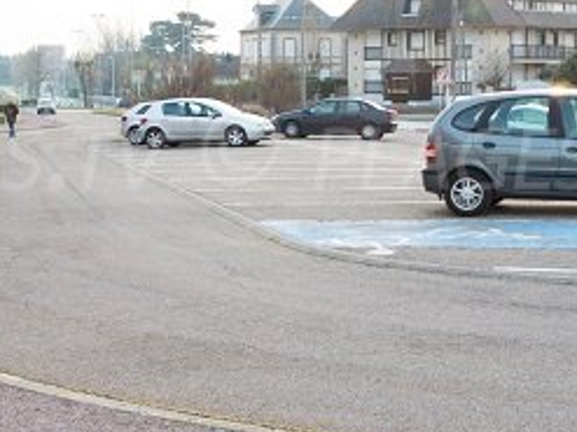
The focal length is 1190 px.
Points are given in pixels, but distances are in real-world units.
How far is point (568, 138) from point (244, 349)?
8337mm

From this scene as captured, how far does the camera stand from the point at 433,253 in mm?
12747

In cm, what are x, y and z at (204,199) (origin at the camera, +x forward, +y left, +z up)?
(1943, 137, 27)

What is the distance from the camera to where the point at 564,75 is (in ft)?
215

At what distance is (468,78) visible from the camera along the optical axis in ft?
249

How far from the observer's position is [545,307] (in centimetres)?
997

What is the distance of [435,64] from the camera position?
257ft

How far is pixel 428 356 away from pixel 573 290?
9.70 ft

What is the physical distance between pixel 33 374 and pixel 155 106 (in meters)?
30.0

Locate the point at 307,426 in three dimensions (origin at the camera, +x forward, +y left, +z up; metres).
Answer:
(6.60, -0.10, -1.16)

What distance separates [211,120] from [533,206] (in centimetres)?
2062

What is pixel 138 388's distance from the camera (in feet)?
24.5

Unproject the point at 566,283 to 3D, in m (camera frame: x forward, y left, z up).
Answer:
(11.02, -2.58, -0.63)

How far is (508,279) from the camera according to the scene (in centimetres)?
1124

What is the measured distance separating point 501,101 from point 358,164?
11768 mm

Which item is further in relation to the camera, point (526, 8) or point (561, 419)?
point (526, 8)

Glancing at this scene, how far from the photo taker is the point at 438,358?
8.15 m

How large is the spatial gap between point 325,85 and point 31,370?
69878mm

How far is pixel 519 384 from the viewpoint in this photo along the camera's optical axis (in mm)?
7436
